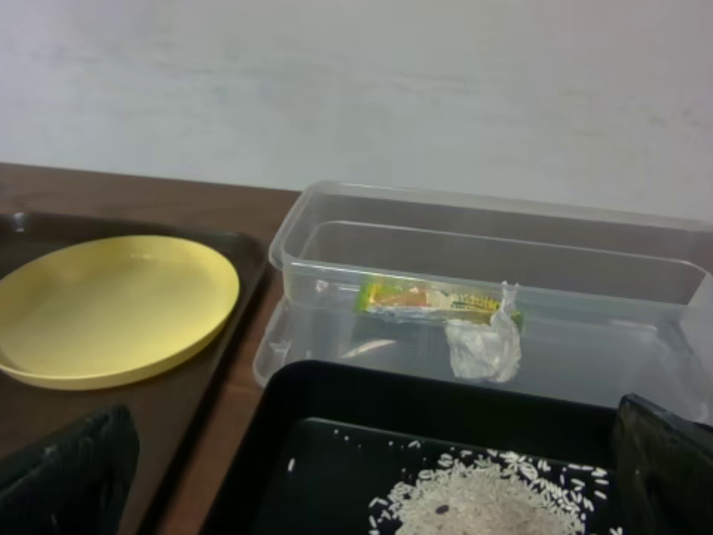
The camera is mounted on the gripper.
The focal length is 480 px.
To bring the tool in line with the plate seen at (112,306), nudge it left.
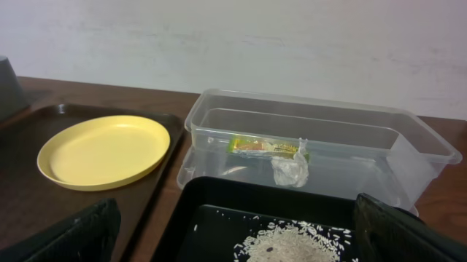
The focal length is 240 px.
To bring the tool in line with the plate seen at (107,150), nudge it left.
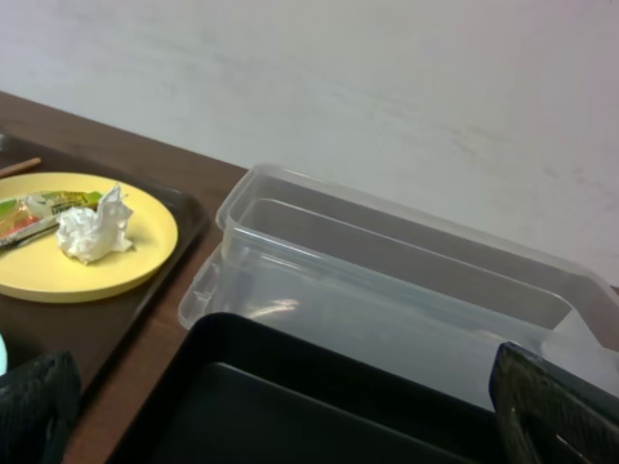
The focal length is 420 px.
To bring the tool in line with the plate seen at (31,272), nudge it left.
